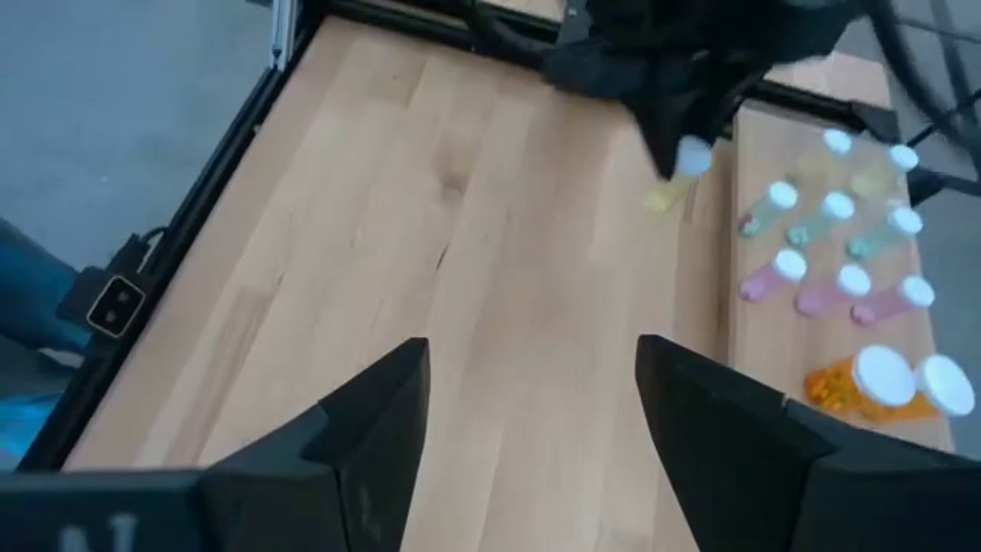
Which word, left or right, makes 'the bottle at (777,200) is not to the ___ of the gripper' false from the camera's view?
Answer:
right
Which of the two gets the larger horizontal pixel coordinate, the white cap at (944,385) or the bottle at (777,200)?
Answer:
the white cap
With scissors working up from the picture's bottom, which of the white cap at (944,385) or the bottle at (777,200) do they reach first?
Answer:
the white cap
